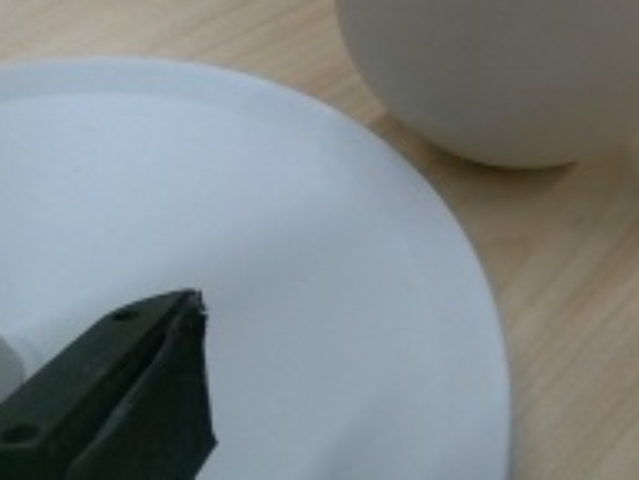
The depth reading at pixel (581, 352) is 5.9in.
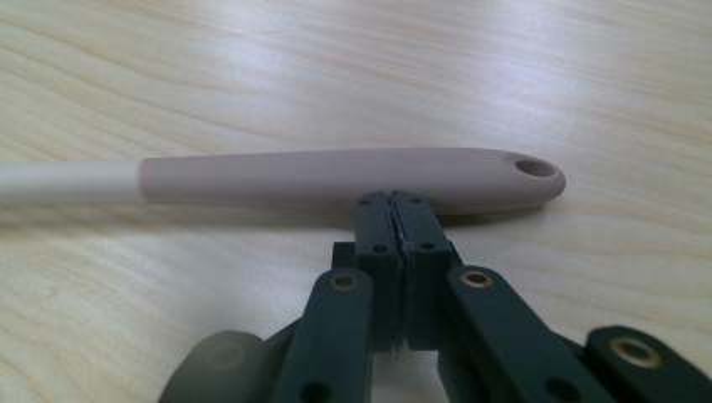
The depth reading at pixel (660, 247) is 4.3in.
